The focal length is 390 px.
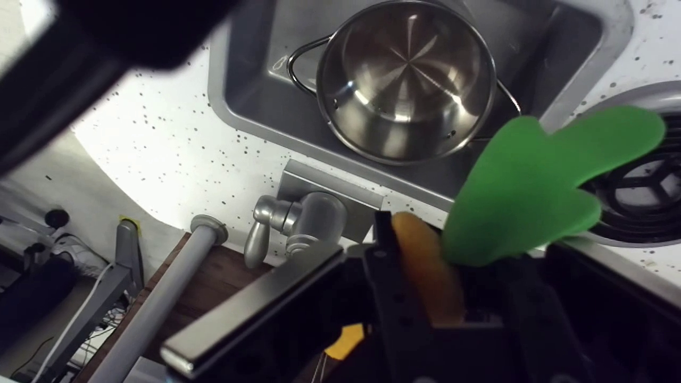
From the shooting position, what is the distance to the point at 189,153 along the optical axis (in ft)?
1.405

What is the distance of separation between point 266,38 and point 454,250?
0.277m

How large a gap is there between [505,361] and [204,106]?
35.9 cm

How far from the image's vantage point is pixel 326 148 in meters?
0.321

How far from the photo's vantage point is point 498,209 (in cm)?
12.1

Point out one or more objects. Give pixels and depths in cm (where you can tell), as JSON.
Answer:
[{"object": "leaves", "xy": [537, 181]}, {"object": "carrot toy", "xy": [479, 229], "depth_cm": 12.3}, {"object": "sink", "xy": [266, 107], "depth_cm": 33.9}, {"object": "silver pot", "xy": [407, 85]}]

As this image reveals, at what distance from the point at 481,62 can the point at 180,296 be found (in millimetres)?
399

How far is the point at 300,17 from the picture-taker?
12.58 inches

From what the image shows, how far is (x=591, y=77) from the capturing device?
23.1cm

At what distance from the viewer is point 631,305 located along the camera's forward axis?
100 mm

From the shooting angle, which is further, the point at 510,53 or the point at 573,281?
the point at 510,53

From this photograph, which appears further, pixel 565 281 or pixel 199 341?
pixel 565 281

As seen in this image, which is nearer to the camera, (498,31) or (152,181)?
(498,31)

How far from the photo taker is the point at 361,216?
37.8 cm

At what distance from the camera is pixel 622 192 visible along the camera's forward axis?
29.1cm

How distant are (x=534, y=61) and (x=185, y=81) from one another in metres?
0.297

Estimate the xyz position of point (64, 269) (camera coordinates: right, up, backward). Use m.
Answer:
(-1.218, -0.335, -1.717)

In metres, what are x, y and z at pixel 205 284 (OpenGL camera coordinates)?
(-0.166, -0.111, -0.476)
